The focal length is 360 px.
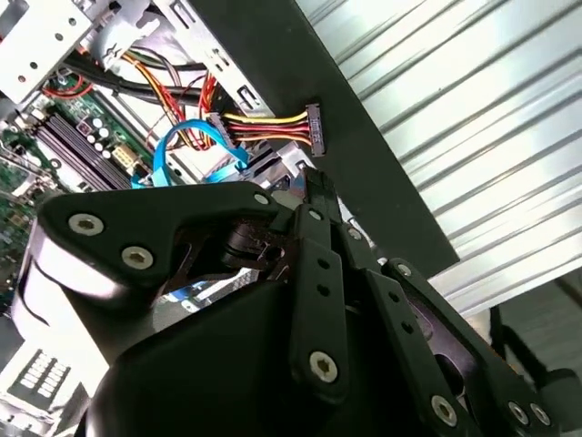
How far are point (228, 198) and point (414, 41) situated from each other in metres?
0.281

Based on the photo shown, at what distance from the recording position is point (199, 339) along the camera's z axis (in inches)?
2.63

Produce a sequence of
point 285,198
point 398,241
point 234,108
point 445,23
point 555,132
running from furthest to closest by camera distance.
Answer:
1. point 555,132
2. point 445,23
3. point 398,241
4. point 234,108
5. point 285,198

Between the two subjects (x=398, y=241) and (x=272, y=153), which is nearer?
(x=398, y=241)

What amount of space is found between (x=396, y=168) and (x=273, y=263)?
10.1cm

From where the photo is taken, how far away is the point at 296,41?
155mm

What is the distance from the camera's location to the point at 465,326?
0.106m

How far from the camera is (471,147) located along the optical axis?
1.188ft

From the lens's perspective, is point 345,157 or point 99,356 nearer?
point 99,356

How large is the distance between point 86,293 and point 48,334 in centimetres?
1.6

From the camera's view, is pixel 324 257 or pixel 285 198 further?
pixel 285 198

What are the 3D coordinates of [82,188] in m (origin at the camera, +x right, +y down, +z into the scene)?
(-0.210, -0.028, 0.362)

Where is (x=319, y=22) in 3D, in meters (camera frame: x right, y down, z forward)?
(0.025, -0.164, 0.302)

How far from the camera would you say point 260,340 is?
0.241 ft

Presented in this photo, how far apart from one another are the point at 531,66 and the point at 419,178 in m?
0.138

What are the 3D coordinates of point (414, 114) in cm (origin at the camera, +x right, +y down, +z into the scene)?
(12.0, -9.8, 34.4)

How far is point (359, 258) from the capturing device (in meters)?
0.116

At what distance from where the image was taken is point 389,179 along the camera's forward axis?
0.189 metres

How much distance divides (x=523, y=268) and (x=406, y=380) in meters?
0.450

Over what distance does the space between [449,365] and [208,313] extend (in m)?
0.072

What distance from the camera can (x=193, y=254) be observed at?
0.101 metres

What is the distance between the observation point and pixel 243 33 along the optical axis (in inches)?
6.06

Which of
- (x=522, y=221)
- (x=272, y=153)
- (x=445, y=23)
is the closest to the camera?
(x=272, y=153)
